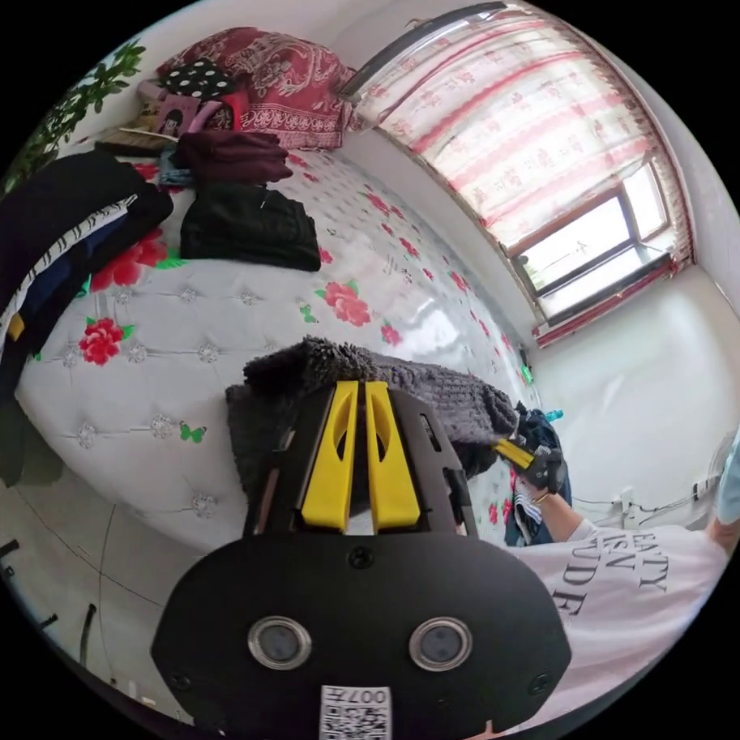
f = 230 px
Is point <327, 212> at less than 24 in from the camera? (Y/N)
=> N.
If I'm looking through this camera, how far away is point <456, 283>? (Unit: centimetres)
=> 150.2 cm.
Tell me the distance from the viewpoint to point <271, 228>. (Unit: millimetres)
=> 451 mm.
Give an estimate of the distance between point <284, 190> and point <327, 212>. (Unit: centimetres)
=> 19.3 cm.
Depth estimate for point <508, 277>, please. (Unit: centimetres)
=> 180.1 cm.
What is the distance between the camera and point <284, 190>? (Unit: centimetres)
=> 67.3 cm.
